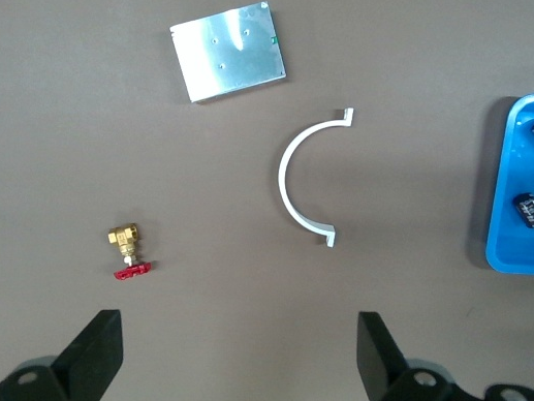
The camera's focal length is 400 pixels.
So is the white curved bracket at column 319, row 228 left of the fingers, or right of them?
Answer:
Right, I think.
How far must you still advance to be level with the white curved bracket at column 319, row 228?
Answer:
411 millimeters.
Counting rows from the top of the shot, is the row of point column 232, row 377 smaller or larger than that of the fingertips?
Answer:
The row number is larger for point column 232, row 377.
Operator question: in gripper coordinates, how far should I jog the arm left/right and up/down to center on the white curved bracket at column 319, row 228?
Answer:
Move the gripper 89 millimeters to the right and 41 millimeters down.
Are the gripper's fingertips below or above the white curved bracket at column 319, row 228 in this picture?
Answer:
The gripper's fingertips appear below the white curved bracket at column 319, row 228 in the picture.
